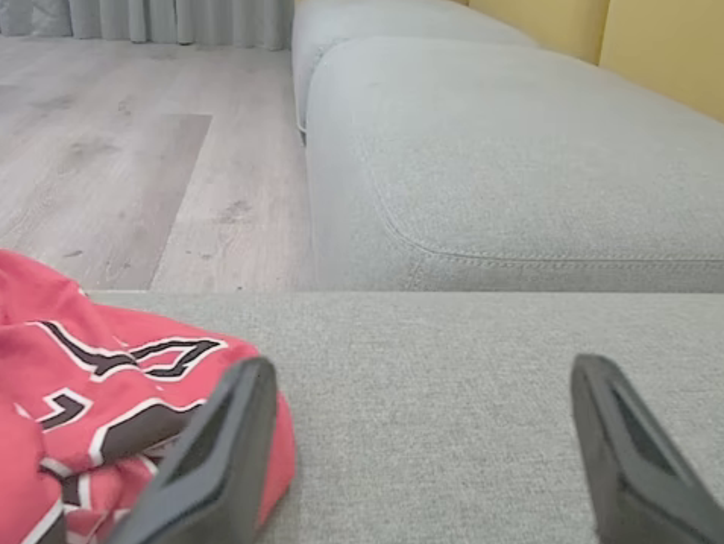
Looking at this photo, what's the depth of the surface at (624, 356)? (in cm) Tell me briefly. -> The surface at (624, 356) is at a depth of 33.7cm.
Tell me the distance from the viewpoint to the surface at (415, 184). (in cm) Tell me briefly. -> The camera sees the surface at (415, 184) at a depth of 67.9cm.
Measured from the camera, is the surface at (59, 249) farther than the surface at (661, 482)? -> Yes
